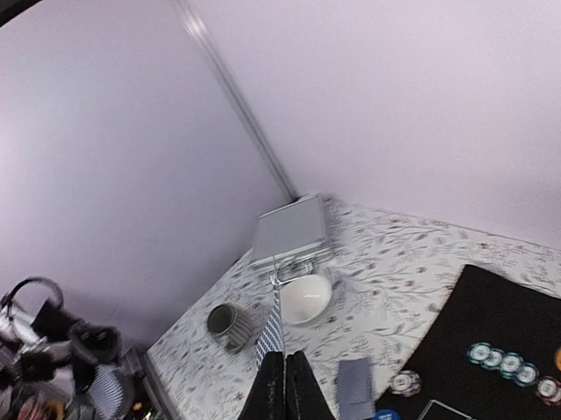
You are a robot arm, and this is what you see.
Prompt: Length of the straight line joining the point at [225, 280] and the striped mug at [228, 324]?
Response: 212 mm

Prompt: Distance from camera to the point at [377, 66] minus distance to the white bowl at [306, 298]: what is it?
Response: -112 mm

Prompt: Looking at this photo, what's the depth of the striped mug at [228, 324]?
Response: 640 mm

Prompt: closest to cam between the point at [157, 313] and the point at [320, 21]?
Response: The point at [320, 21]

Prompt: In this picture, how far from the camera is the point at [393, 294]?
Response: 558 mm

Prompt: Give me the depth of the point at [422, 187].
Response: 626 mm

